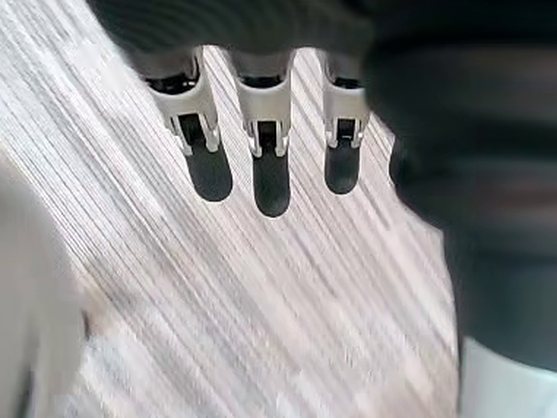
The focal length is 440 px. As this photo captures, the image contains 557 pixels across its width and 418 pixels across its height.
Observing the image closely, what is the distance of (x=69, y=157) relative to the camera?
1.888 feet

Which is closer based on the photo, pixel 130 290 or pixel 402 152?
pixel 402 152

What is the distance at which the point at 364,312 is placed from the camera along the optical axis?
70.8cm

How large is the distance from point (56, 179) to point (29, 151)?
4.1 centimetres

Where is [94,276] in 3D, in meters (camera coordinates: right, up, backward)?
(-0.228, -0.086, -0.553)

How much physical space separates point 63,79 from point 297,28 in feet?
1.95

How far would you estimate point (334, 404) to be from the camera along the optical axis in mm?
646

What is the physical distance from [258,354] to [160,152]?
31.3 cm

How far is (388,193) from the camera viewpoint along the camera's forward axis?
784 mm

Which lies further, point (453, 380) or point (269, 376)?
point (453, 380)

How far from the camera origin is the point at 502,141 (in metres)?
0.05

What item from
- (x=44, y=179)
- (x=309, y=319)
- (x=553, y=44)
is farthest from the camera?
(x=309, y=319)

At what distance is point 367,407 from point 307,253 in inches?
10.48

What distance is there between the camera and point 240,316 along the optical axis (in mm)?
620

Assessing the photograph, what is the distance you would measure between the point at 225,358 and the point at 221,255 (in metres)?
0.15

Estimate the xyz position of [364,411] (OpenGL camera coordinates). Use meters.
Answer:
(0.138, -0.324, -0.665)

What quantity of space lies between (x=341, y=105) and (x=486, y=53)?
97 millimetres

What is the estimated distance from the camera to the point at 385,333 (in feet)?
2.35

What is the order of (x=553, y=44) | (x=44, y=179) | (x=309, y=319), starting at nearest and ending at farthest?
1. (x=553, y=44)
2. (x=44, y=179)
3. (x=309, y=319)

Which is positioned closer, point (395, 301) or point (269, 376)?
point (269, 376)

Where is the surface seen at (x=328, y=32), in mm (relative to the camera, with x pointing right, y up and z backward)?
(9, 29, -78)

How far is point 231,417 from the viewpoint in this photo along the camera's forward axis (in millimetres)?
578

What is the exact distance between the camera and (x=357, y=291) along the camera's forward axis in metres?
0.71
